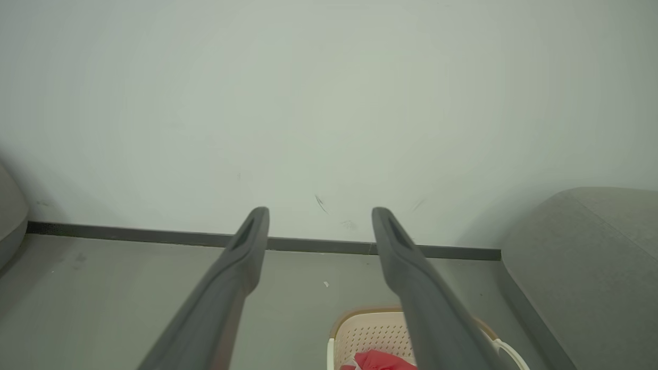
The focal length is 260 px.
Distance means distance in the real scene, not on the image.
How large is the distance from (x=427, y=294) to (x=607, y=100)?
74.6 cm

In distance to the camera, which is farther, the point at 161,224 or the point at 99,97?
the point at 161,224

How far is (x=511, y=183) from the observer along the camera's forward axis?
0.631 metres

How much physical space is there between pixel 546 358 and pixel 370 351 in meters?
0.394

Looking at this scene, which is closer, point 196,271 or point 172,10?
point 172,10

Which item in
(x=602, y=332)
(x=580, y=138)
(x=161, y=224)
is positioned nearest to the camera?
(x=602, y=332)

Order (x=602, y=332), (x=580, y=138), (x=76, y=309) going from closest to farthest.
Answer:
(x=602, y=332)
(x=76, y=309)
(x=580, y=138)

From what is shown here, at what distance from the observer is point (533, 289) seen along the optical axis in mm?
524

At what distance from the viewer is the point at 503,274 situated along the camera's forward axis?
0.629 m

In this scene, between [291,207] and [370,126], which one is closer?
[370,126]

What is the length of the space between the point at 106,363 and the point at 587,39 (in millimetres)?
1051

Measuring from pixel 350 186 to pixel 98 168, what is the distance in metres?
0.600

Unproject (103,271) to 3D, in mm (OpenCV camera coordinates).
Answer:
(-525, 203, 581)

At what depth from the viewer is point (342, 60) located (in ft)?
1.558

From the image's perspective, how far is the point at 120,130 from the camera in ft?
1.771

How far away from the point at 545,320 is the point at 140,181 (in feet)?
3.026

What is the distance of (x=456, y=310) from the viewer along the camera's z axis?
0.062 meters

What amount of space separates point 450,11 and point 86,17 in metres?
0.642

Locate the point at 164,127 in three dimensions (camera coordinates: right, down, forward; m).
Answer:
(-0.351, -0.123, 0.538)

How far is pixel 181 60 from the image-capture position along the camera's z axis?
18.43 inches

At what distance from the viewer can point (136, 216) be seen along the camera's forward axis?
0.667m

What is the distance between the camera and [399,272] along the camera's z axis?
80 mm

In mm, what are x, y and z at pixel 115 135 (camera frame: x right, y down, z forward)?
(-467, -109, 545)
